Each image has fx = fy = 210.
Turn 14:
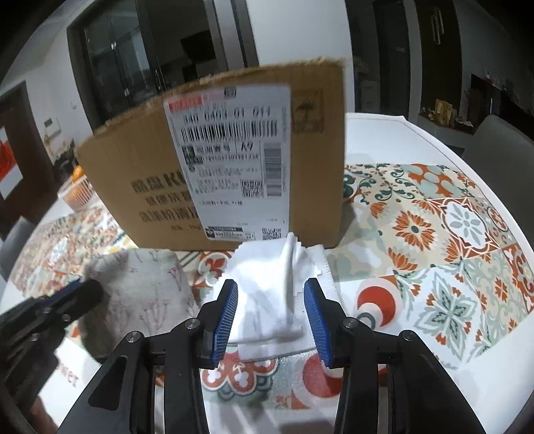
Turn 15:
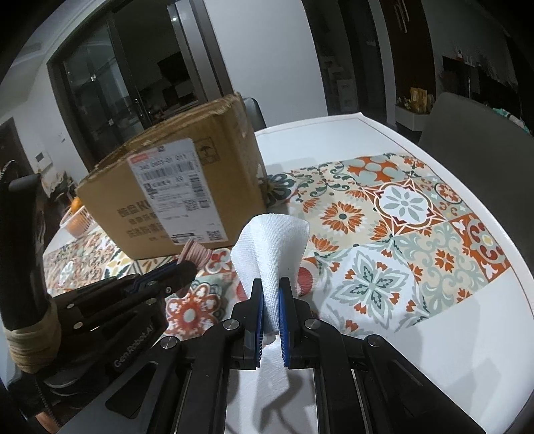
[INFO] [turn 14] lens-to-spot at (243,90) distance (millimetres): 87
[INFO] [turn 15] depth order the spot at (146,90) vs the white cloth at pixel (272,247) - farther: spot at (146,90)
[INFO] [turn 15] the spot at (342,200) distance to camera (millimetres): 254
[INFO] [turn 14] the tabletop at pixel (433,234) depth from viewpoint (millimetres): 168
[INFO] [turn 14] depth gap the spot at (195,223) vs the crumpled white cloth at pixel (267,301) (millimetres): 30
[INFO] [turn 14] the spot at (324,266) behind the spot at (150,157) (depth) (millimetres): 32
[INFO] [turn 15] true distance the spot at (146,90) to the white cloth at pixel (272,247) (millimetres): 4088
